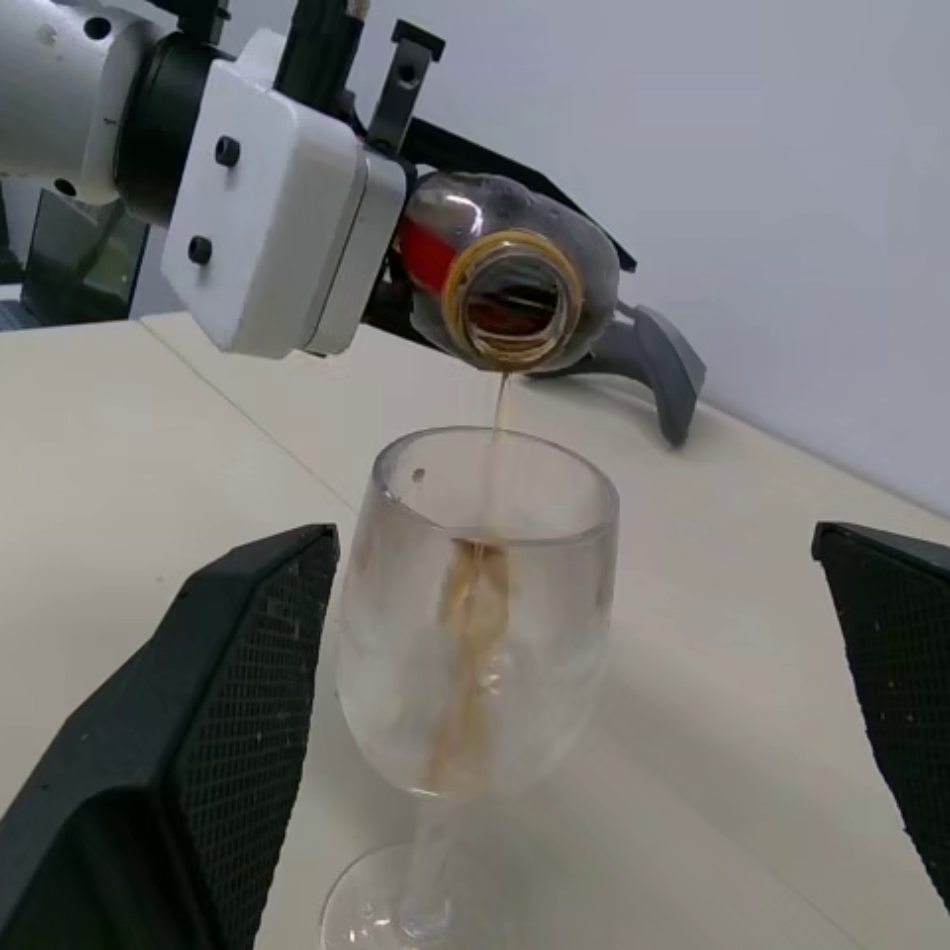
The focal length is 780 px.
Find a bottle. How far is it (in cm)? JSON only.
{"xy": [511, 274], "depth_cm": 15.6}
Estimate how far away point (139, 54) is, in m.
0.182
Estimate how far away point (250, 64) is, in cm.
15.8
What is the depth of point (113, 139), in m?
0.185
